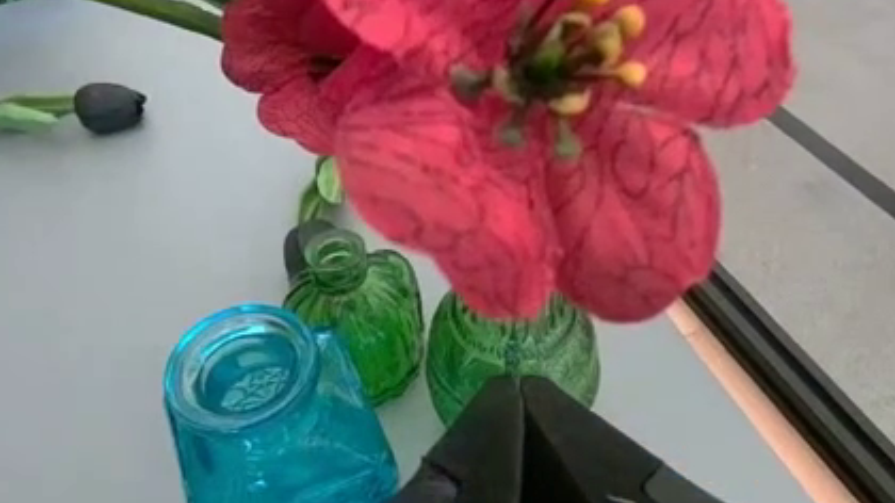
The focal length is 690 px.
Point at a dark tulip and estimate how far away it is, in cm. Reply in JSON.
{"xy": [107, 103], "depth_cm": 48.3}
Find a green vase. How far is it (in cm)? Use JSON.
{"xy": [482, 348], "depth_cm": 26.1}
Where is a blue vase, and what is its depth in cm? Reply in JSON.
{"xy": [284, 450], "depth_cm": 21.3}
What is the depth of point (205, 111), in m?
0.511
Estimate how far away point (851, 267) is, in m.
1.609
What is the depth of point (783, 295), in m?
1.559
